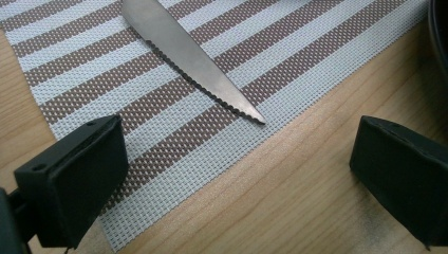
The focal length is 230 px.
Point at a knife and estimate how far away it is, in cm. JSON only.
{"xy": [148, 18], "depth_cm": 12.5}
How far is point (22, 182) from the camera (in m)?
0.049
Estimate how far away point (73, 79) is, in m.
0.111
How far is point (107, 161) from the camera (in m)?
0.071
